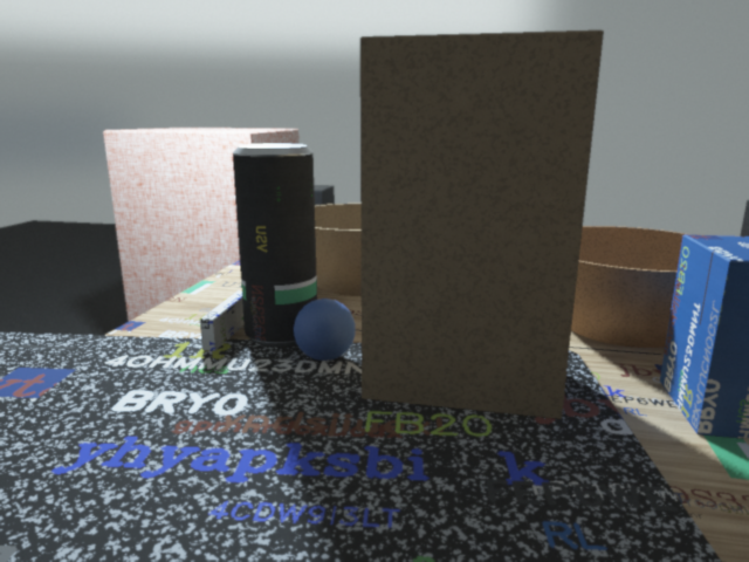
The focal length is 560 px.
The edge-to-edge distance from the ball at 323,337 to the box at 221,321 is 5.6cm.
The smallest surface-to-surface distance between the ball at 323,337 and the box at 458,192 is 1.6cm.
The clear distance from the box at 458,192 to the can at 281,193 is 5.4cm.
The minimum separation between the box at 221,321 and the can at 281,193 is 0.7cm.
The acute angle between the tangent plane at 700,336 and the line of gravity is 0 deg.
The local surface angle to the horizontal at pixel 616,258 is 67 deg.
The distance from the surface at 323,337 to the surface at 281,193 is 9.5cm.
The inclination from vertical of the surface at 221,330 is 0 deg.
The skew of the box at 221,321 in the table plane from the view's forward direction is 9 deg.
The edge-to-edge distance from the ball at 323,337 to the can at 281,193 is 0.8cm.
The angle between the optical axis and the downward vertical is 74 deg.
